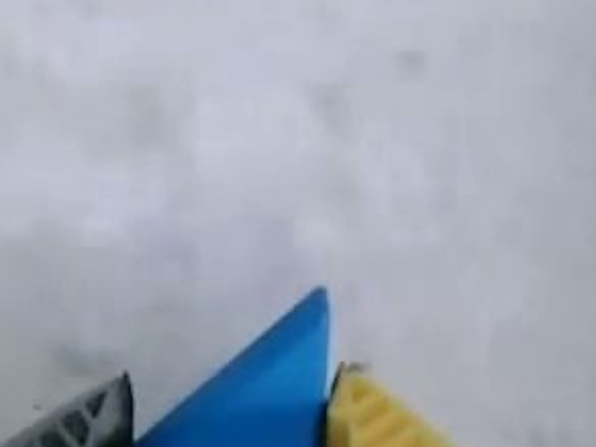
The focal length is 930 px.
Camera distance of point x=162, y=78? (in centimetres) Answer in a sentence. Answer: In camera coordinates, point x=162, y=78 has a depth of 11.9cm.
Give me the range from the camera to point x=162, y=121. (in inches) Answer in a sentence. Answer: The camera is separated from point x=162, y=121 by 4.8in.
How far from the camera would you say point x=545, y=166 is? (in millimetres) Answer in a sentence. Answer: From where the picture was taken, point x=545, y=166 is about 129mm away.
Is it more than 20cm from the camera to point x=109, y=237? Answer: no
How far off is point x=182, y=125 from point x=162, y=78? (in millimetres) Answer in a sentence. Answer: Point x=162, y=78 and point x=182, y=125 are 7mm apart.
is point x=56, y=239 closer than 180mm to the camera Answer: yes
